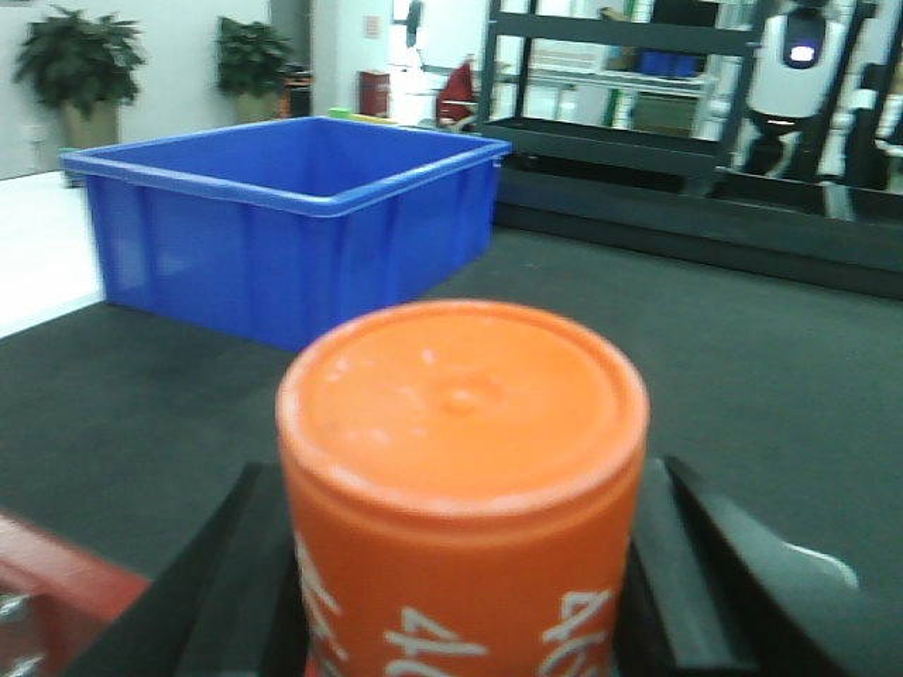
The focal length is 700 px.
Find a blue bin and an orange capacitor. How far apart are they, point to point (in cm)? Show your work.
Blue bin: pixel (268, 232), depth: about 67.4 cm
Orange capacitor: pixel (462, 437), depth: about 8.3 cm
Gap in the image plane: about 19.9 cm
Depth gap = 67.4 - 8.3 = 59.1 cm
Straight-line distance = sqrt(gap in the image plane^2 + depth gap^2) = sqrt(19.9^2 + 59.1^2) = 62.4 cm
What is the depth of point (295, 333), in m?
0.71
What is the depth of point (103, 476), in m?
0.53
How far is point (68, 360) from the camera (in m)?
0.70
